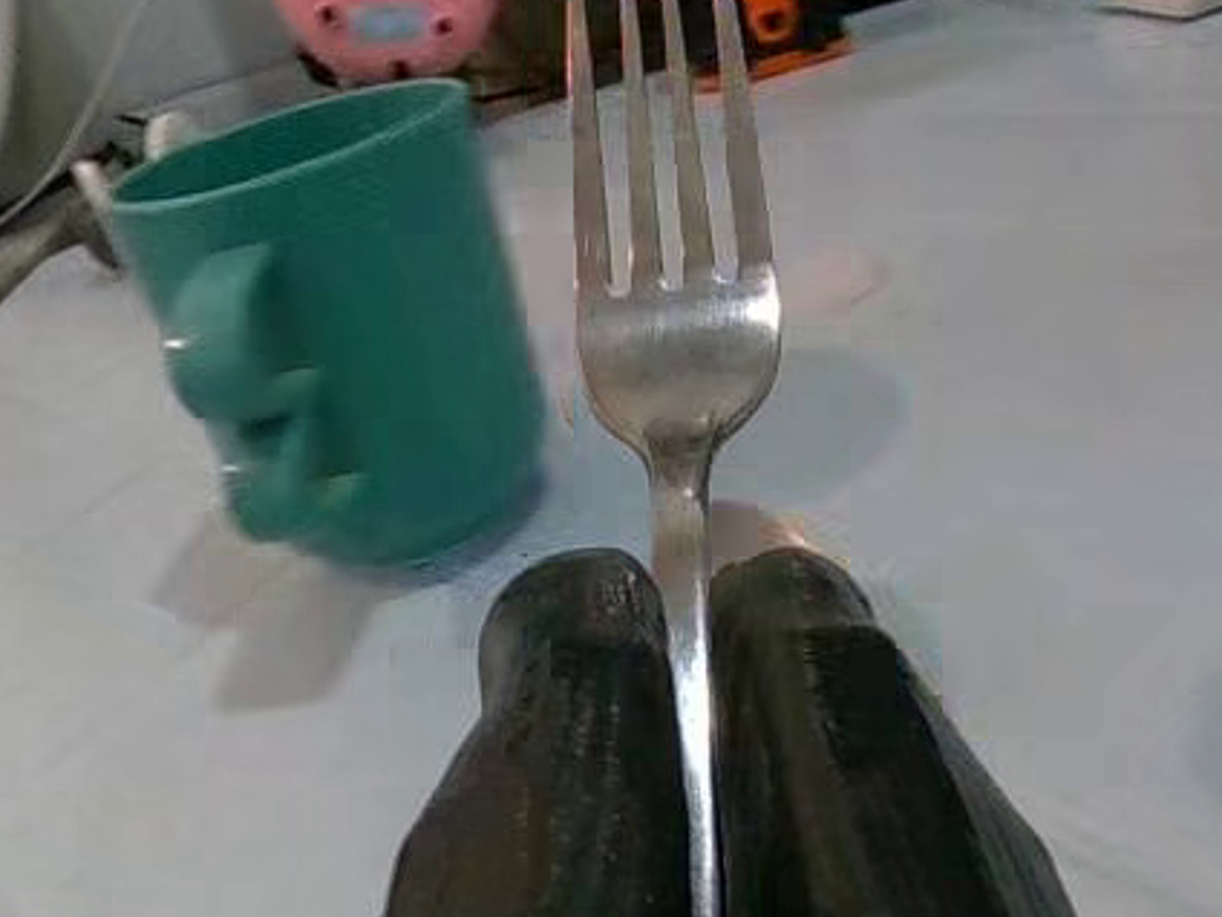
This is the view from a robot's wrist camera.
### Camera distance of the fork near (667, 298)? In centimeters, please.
13.0

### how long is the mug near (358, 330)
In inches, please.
4.3

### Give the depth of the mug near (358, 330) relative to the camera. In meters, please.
0.218

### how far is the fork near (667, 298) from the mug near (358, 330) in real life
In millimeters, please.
102

